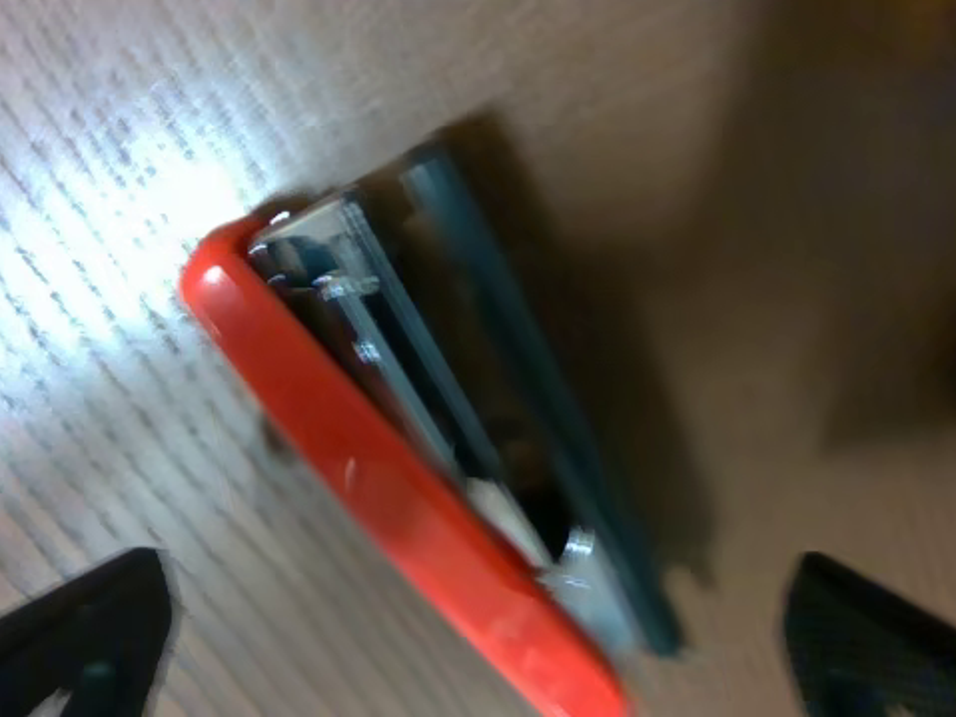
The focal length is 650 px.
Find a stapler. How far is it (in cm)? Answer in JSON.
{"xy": [354, 296], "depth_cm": 8.6}
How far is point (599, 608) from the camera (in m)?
0.105
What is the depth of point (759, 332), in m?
0.106
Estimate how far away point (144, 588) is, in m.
0.089
